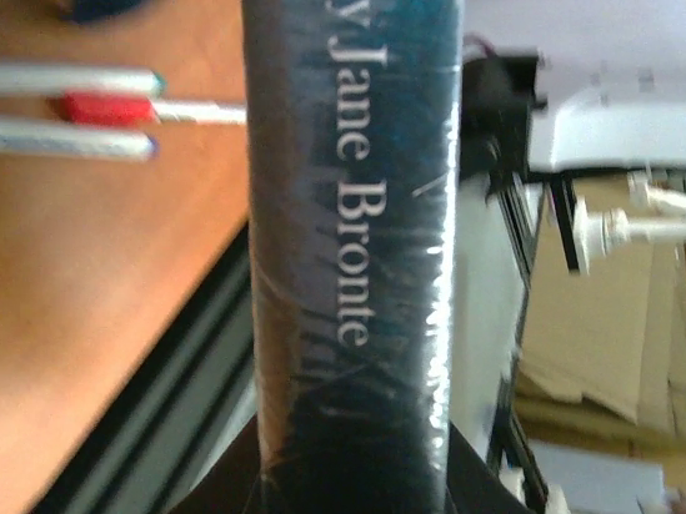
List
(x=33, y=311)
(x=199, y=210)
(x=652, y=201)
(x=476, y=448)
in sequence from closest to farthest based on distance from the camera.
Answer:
(x=33, y=311) < (x=199, y=210) < (x=476, y=448) < (x=652, y=201)

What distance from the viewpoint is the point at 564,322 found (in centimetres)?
300.6

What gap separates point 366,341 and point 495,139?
0.306 metres

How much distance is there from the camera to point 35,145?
200 mm

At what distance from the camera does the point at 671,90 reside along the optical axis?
0.296 metres

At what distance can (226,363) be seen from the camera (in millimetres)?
286

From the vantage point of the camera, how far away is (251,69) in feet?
0.159

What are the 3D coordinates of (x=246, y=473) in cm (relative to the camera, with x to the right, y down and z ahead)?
(-1.2, 2.8, 6.3)

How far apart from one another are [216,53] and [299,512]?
0.959 feet

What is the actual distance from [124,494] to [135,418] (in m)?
0.034

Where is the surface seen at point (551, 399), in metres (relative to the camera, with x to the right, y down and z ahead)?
(1.276, 0.874, 2.977)

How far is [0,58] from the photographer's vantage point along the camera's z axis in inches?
7.56

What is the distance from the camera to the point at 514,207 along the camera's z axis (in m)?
0.865

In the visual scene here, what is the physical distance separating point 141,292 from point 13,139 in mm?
87

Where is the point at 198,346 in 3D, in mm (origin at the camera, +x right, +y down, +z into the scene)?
(-79, 49, 269)

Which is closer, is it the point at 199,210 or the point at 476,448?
the point at 199,210

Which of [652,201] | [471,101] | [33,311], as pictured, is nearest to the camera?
[33,311]

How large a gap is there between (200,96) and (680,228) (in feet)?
4.093

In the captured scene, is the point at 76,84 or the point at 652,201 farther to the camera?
the point at 652,201

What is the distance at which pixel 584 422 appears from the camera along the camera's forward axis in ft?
9.538

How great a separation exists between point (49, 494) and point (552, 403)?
10.562 feet

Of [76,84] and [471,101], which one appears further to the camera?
[471,101]

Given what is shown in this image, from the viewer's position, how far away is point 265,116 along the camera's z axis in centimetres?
4.9
